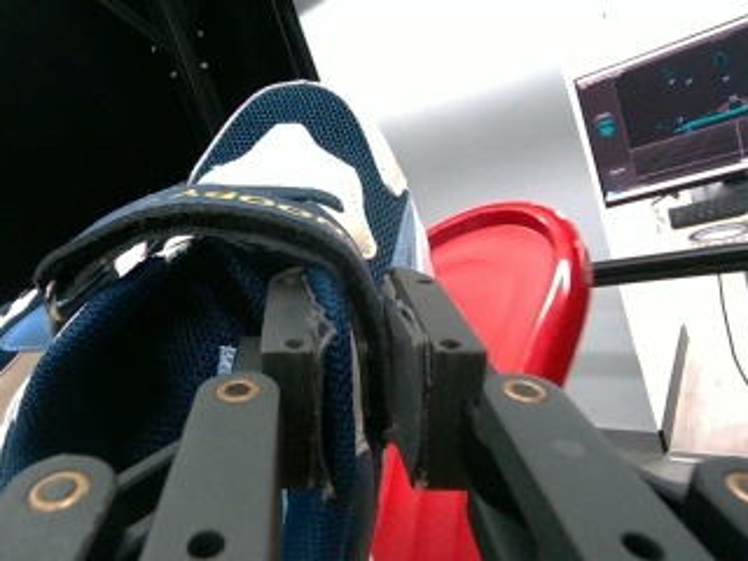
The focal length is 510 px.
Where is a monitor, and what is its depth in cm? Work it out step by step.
Pixel: (693, 111)
Edge pixels: (683, 39), (726, 180)
Apparent size = √((726 − 683)² + (180 − 39)²) = 147 px
Actual size ≈ 36.3 cm
Depth = focal length × actual size / apparent size = 510 × 36.3 / 147 = 125.9 cm
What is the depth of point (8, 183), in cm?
114.2
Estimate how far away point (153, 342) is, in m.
0.12
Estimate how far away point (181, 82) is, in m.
1.46
